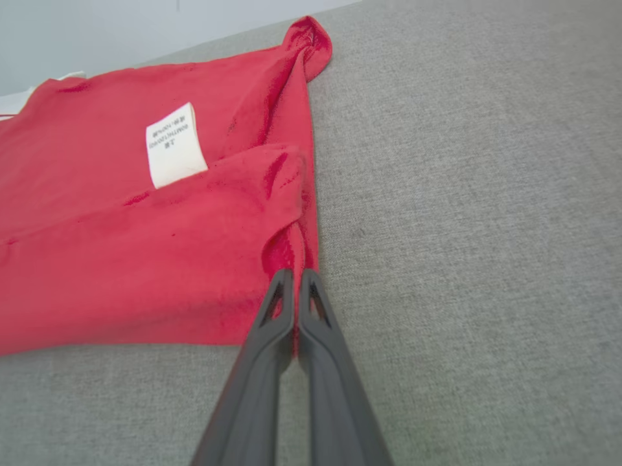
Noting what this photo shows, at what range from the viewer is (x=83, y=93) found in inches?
10.22

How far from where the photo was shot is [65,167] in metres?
0.207

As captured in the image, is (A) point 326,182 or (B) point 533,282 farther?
(A) point 326,182

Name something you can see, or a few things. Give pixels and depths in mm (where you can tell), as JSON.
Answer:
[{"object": "red fabric", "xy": [295, 281]}, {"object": "white care label", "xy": [174, 146], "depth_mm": 185}]

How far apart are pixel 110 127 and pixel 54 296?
0.450 ft

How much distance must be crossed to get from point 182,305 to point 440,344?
3.98 inches

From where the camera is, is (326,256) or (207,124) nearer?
(326,256)

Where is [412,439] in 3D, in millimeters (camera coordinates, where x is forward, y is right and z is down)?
(98, 33, 66)

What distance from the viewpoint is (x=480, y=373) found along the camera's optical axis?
10.6cm

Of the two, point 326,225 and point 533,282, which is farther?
point 326,225

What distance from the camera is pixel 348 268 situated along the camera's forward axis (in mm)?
133

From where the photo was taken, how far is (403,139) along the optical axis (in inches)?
6.71

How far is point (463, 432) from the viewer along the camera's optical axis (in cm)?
9.7

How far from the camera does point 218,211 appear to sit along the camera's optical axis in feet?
0.486

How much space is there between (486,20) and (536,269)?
20.2cm

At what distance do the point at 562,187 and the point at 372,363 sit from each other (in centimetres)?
11.3

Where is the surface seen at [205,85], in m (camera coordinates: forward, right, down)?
(0.232, -0.076, -0.106)

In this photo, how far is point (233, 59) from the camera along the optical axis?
0.249m
